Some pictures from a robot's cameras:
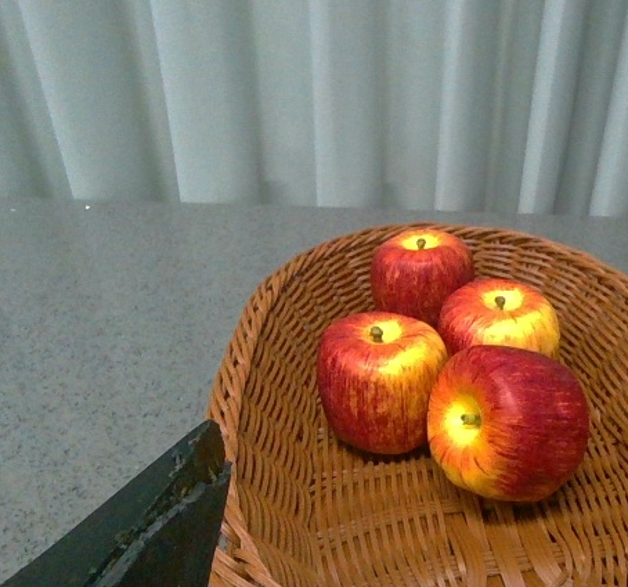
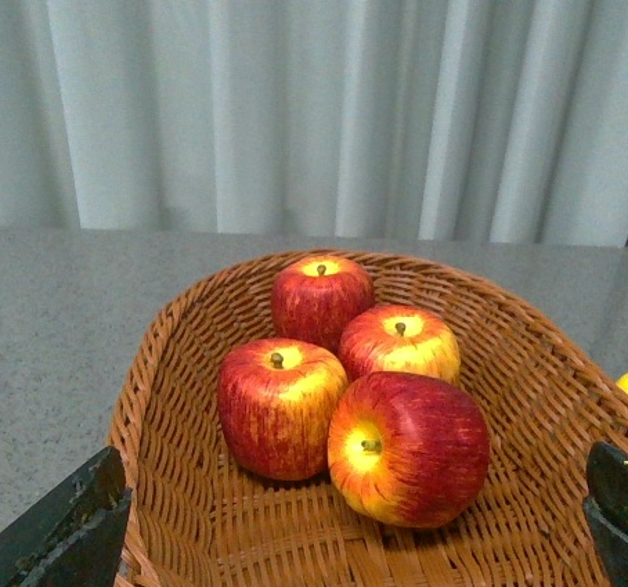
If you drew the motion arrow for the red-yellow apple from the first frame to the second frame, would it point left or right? left
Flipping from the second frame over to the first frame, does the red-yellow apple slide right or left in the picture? right
